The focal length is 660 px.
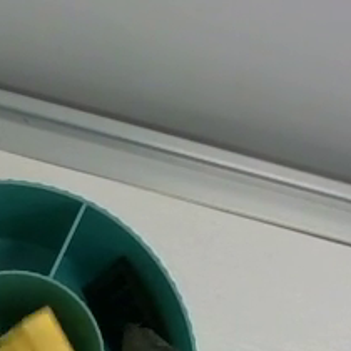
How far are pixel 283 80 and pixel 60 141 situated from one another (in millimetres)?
128

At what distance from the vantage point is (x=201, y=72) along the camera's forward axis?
0.385 meters

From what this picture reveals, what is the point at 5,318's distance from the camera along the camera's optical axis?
0.262 meters

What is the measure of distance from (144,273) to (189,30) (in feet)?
0.460

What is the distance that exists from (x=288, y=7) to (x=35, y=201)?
154 mm

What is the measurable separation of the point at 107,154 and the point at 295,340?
5.92 inches

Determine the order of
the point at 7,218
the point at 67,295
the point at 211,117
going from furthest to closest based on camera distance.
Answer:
1. the point at 211,117
2. the point at 7,218
3. the point at 67,295

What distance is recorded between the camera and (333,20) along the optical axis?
34.0 centimetres

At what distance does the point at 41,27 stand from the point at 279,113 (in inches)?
5.79

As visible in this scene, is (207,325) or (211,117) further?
(211,117)

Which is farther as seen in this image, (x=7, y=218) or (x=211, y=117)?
(x=211, y=117)

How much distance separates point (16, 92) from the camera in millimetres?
418

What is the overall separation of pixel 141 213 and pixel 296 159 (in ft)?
0.407

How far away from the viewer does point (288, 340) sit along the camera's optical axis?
0.374 metres

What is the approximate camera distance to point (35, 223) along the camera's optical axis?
28.8 centimetres

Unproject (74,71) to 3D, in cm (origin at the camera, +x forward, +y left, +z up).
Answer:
(39.4, 6.1, 6.1)

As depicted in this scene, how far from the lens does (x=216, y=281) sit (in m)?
0.373

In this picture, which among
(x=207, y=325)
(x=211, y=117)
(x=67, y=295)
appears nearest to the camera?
(x=67, y=295)

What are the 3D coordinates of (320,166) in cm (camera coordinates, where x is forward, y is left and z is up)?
(45.4, -9.1, 0.4)

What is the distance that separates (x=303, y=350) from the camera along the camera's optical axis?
37.5 centimetres

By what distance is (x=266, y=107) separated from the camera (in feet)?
1.329

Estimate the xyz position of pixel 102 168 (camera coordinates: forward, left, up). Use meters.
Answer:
(0.389, 0.043, 0.004)
